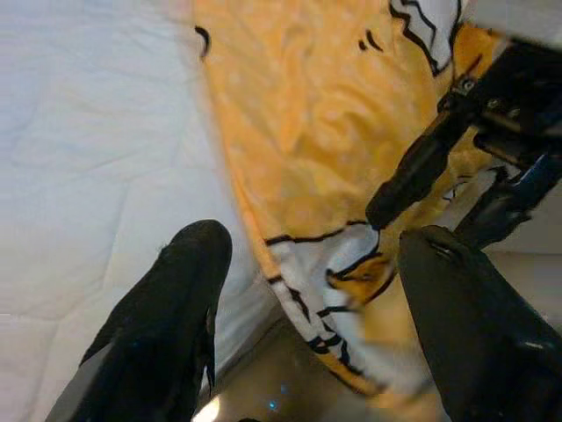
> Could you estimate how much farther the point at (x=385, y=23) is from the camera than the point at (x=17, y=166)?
87 mm
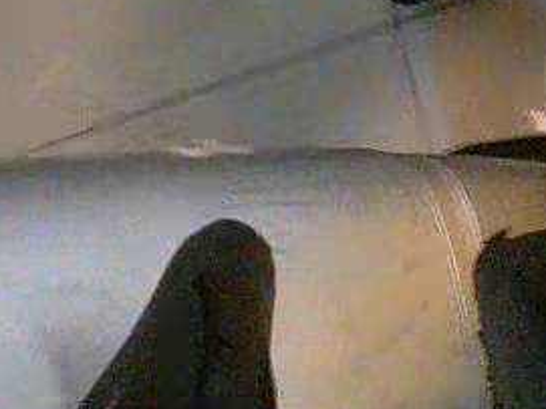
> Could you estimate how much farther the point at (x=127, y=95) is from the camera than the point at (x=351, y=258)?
677 mm
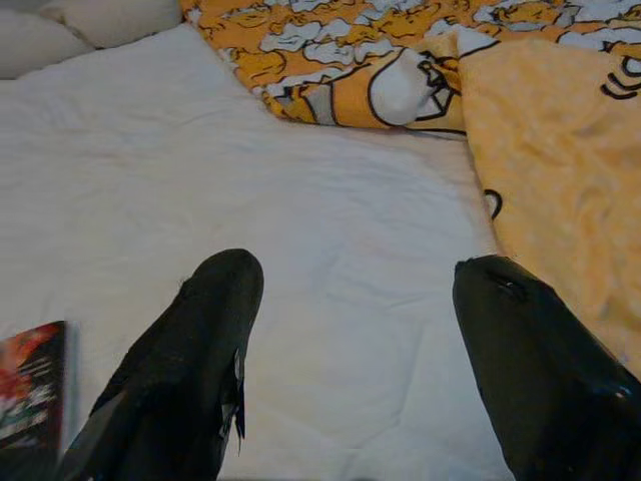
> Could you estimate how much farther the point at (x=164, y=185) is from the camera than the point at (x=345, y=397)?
222 mm
